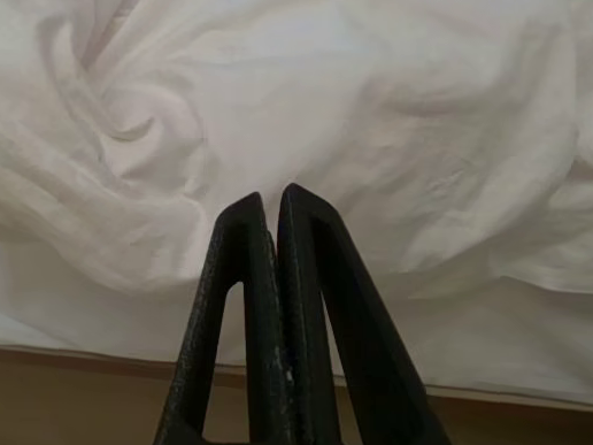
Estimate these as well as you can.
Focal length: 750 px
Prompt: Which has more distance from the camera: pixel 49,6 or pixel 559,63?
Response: pixel 559,63

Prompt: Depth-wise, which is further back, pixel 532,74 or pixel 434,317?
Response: pixel 434,317

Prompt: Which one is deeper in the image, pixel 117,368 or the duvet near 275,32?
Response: pixel 117,368

